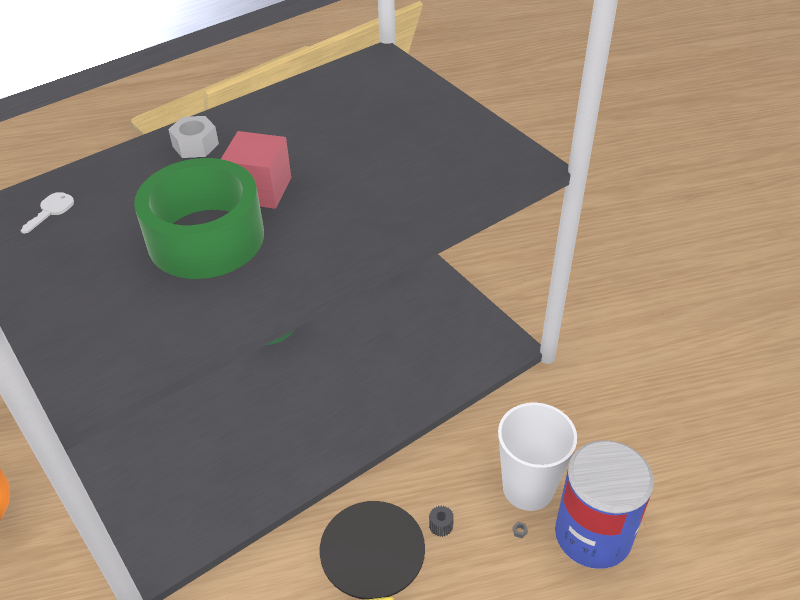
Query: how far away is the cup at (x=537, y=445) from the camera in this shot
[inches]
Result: 33.9 inches
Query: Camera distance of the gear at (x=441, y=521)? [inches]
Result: 32.6 inches
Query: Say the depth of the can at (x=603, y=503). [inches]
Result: 28.9 inches
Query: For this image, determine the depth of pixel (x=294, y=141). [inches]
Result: 32.9 inches
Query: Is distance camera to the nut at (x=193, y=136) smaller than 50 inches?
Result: yep
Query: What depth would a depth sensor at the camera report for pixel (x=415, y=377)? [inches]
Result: 37.7 inches
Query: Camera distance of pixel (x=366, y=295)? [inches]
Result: 41.2 inches
